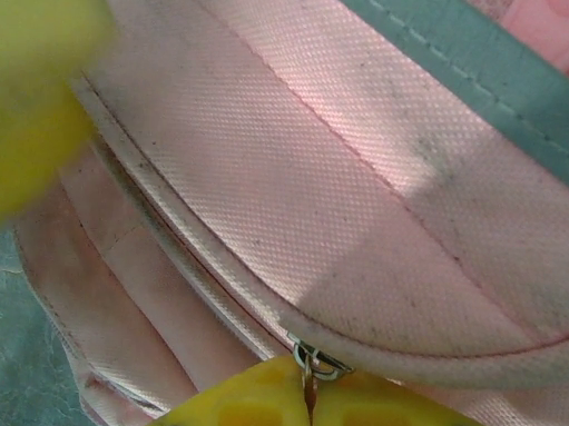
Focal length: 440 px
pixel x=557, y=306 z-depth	6 centimetres.
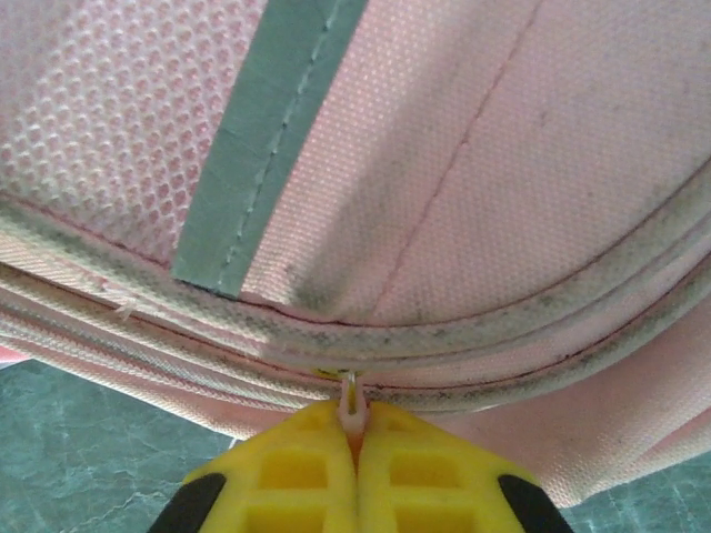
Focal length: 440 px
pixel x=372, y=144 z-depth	8 centimetres.
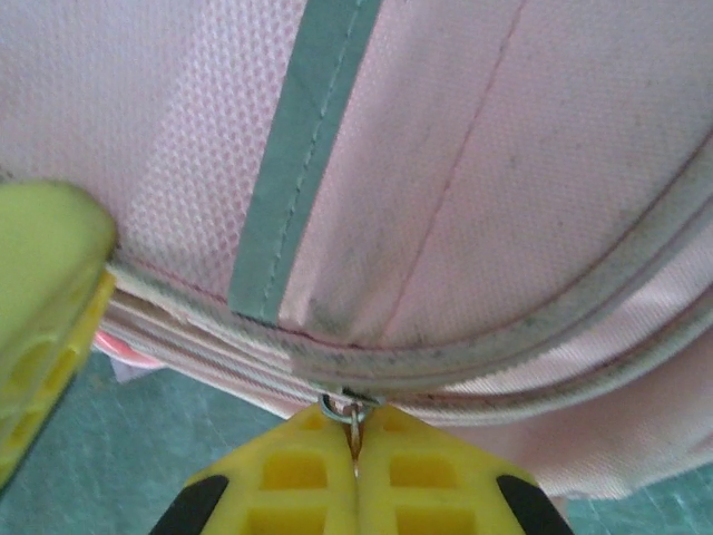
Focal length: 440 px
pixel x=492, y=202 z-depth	7 centimetres.
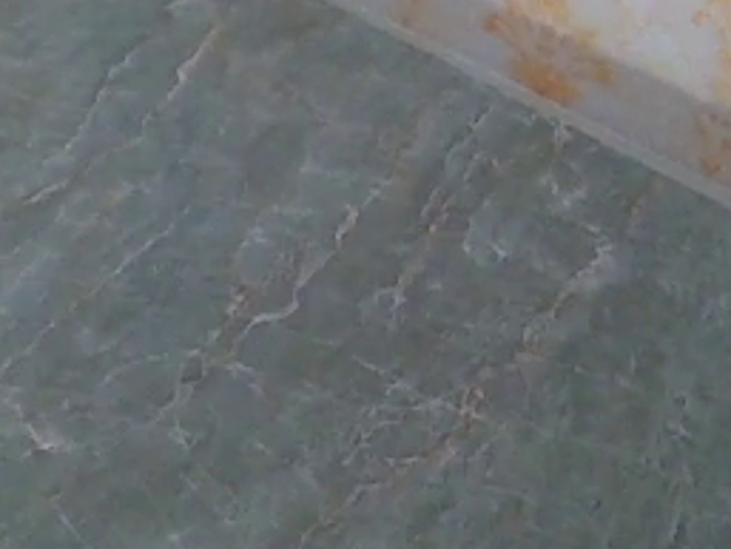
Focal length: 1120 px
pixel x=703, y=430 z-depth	24 centimetres.
